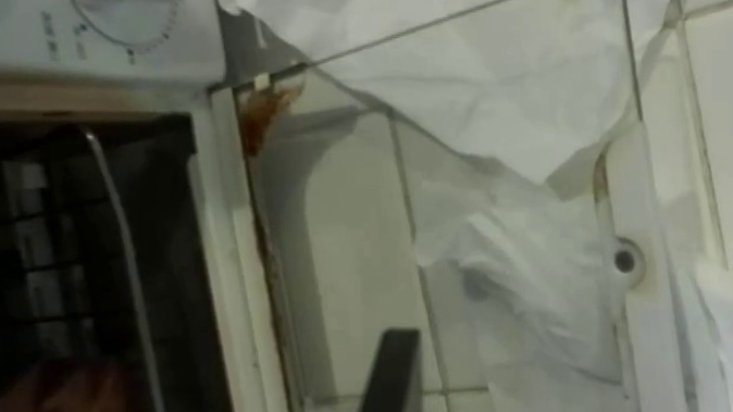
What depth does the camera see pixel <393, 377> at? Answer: 0.134 m
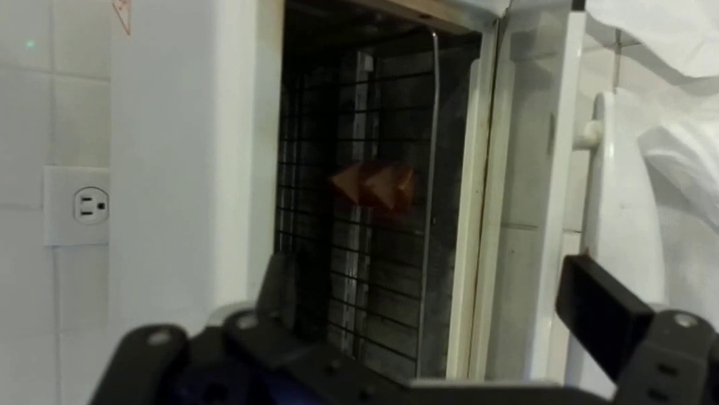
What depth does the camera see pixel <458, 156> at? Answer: 0.355 m
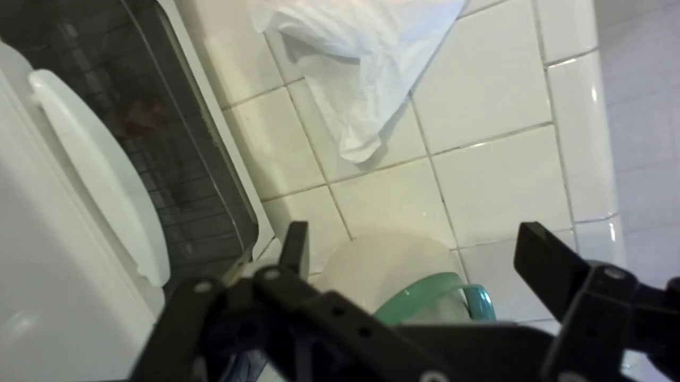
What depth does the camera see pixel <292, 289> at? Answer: 0.108 m
